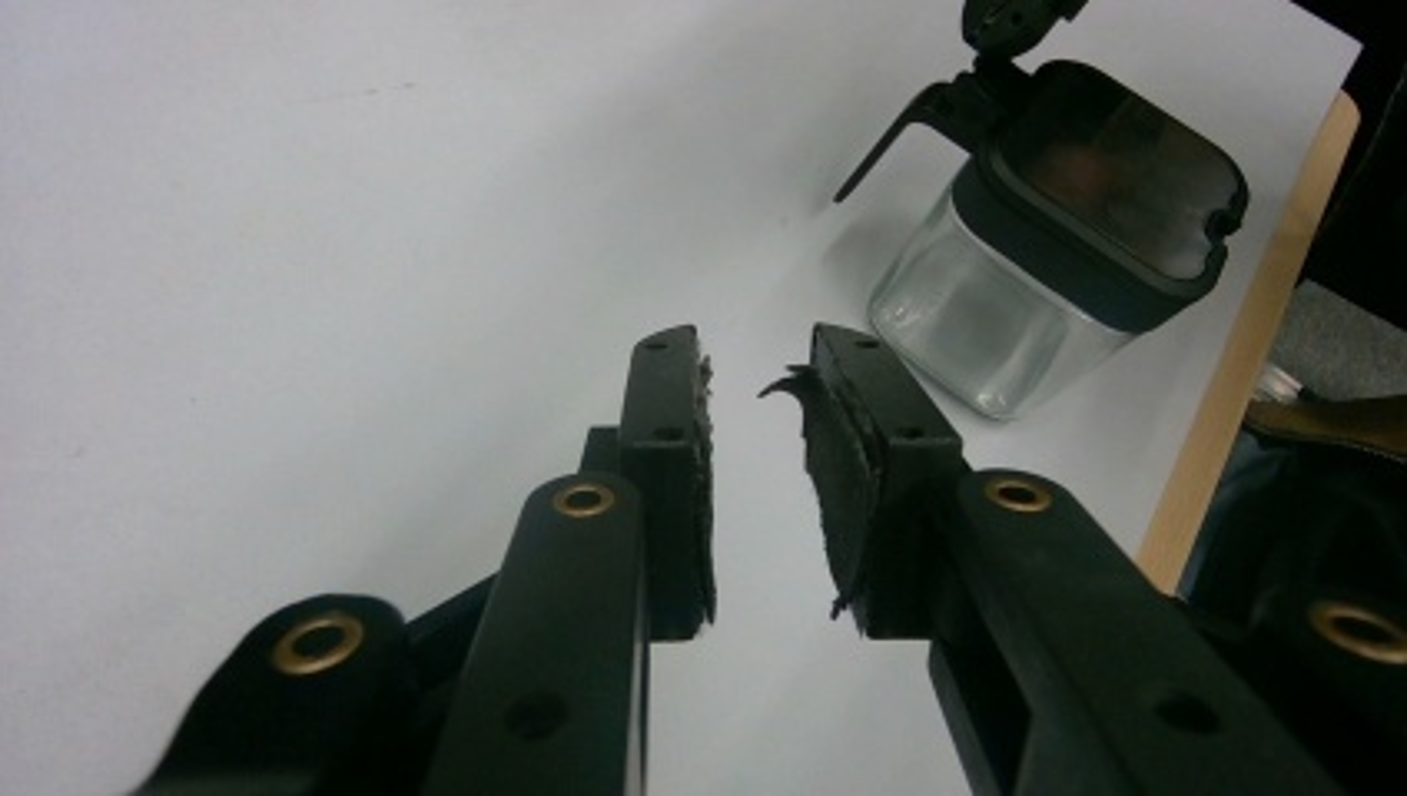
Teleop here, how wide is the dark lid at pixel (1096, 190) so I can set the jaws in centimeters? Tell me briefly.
It's about 7.1 cm across.

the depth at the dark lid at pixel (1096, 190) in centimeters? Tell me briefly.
About 19.9 cm.

